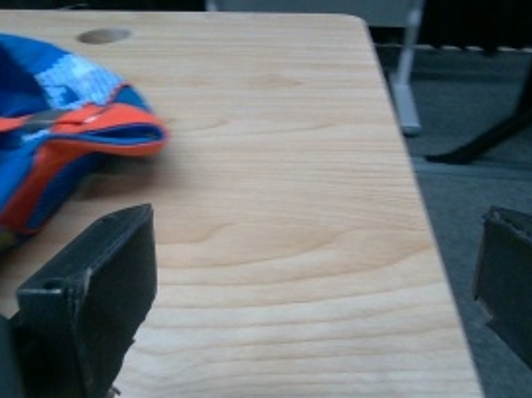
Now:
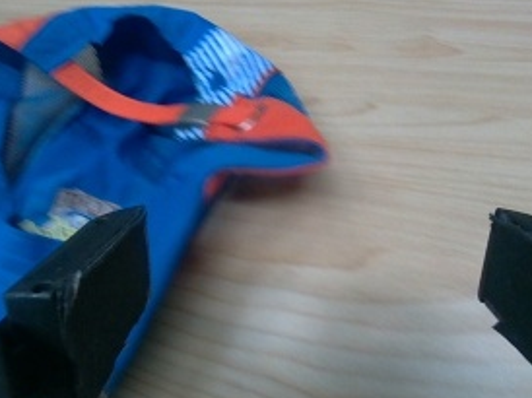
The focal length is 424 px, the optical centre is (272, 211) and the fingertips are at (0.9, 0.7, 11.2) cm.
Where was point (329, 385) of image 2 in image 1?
[171, 341]
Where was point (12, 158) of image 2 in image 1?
out of view
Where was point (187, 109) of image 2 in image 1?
[34, 115]
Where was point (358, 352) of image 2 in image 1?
[203, 309]
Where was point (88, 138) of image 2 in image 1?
out of view
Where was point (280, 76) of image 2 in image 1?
[131, 88]
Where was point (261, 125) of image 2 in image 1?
[104, 117]
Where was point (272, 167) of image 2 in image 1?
[111, 147]
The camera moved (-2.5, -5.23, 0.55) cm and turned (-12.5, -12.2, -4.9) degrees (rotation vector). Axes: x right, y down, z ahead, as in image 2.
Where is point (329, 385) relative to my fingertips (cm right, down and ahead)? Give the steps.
Same point in image 1: (171, 341)
Lens distortion: small
With the camera's turn undone = (171, 341) rotated by (12.5, 12.2, 4.9) degrees = (259, 238)
Shift in y = 238 − 385 = -147 px
Pixels from centre = 238 − 211 = 27 px
Depth = (focal length × move down − pixels from centre × move ahead) / shift = (424 × (-5.23) − 27 × 0.55) / (-147) = (-2217.52 − 14.85) / (-147) = -2232.37 / (-147) = 15.2 cm
Right of the camera = (x − centre x) × depth / focal length = (329 − 272) × 15.2 / 424 = 2.0 cm
Down from the camera = (y − centre y) × depth / focal length = (385 − 211) × 15.2 / 424 = 6.2 cm
From the fingertips = (right, down, depth) − fingertips = (2.0, 6.2, 15.2) − (0.9, 0.7, 11.2) = (1.1, 5.5, 4.0) cm
Between the fingers? no
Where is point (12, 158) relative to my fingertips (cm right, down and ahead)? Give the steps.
Same point in image 1: out of view, so can't triangulate
Depth by eye ≈ 21.4 cm
Right of the camera ≈ -13.3 cm
Down from the camera ≈ -2.7 cm
From the fingertips = (right, down, depth) − fingertips = (-13.3, -2.7, 21.4) − (0.9, 0.7, 11.2) = (-14.2, -3.4, 10.2) cm
Between the fingers? no
